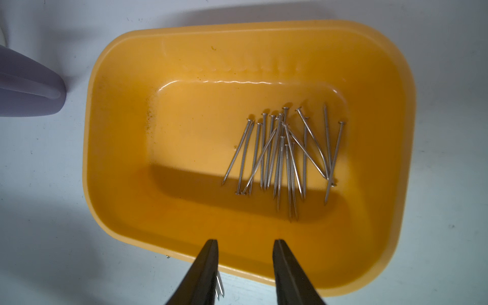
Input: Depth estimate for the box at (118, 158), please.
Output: 6.8 in.
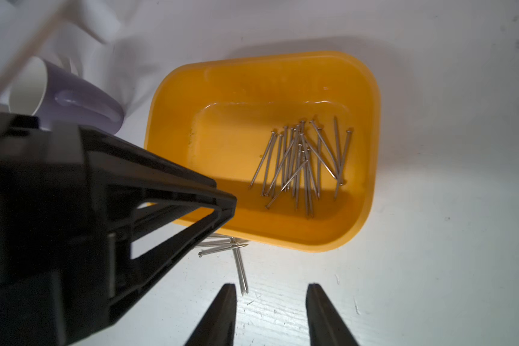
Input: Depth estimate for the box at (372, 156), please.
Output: 6.3 in.
